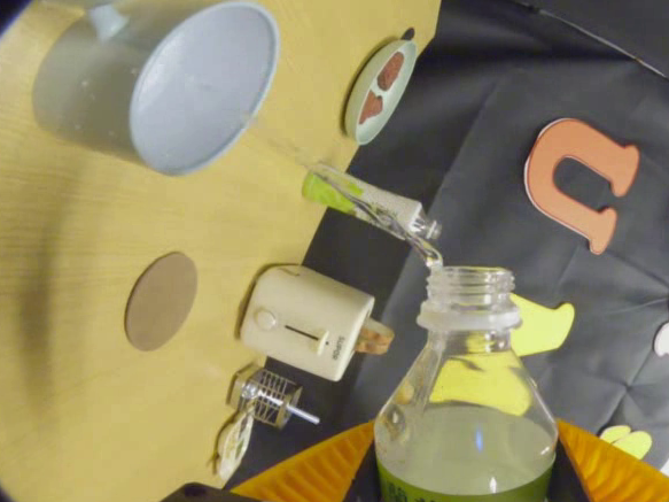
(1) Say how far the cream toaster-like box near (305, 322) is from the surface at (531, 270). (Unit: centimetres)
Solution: 49.6 cm
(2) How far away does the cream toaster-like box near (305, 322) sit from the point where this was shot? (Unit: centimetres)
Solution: 51.2 cm
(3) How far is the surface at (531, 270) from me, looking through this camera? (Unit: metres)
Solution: 0.697 m
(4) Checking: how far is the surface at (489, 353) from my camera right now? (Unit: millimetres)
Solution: 101 mm
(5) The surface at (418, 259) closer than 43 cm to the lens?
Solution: Nope
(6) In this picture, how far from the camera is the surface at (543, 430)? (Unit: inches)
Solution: 3.5 in
